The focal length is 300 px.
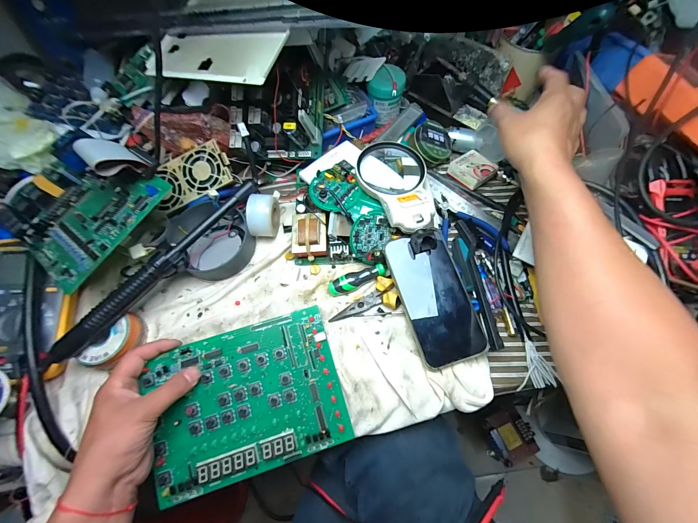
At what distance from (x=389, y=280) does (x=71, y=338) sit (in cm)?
37.4

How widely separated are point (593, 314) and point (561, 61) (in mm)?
403

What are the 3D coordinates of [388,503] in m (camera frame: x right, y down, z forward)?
(0.047, 0.292, 0.356)

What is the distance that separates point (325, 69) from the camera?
0.46 metres

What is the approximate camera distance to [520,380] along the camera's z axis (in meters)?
0.37

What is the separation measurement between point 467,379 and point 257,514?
0.89 m

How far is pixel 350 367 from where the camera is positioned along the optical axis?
362mm

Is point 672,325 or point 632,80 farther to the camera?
point 632,80

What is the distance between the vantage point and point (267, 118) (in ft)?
1.40

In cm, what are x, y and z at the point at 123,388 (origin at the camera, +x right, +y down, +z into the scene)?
(-22.9, 13.0, 30.1)

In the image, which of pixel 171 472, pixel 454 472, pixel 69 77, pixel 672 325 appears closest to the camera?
pixel 672 325

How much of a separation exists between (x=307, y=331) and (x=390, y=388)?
121 millimetres

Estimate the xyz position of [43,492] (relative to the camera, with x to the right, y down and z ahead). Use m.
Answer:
(-0.328, 0.248, 0.318)

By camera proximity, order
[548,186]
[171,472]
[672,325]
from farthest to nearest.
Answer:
[171,472], [548,186], [672,325]

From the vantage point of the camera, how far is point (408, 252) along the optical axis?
0.38 metres

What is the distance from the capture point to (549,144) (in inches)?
11.77

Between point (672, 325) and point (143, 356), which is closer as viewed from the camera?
point (672, 325)

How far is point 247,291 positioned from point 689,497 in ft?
1.37

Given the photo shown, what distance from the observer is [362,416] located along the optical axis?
0.35 m

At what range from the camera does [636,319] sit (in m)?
0.22

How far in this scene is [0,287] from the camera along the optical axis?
345 mm

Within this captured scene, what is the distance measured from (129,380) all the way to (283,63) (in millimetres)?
430

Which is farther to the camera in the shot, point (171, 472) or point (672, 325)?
point (171, 472)
